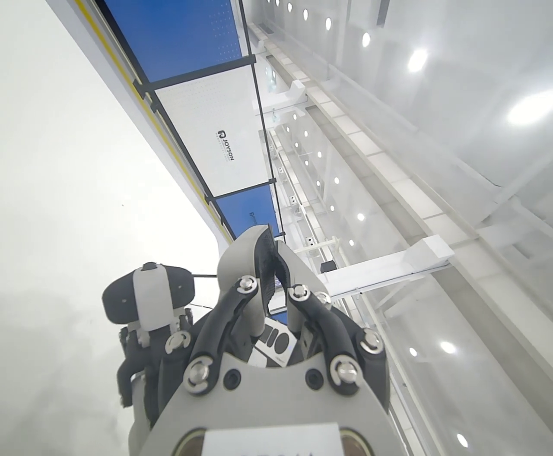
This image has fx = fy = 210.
[request] The surface at (67, 389) or the surface at (266, 216): which one is nearer the camera?
A: the surface at (266, 216)
B: the surface at (67, 389)
[reply] B
[request] which of the surface at (65, 353) and the surface at (376, 136) does the camera see from farther away
A: the surface at (376, 136)
B: the surface at (65, 353)
[reply] A
[request] Is the surface at (360, 144) nearer the camera than the surface at (421, 351) is?
A: No
B: Yes
[reply] A
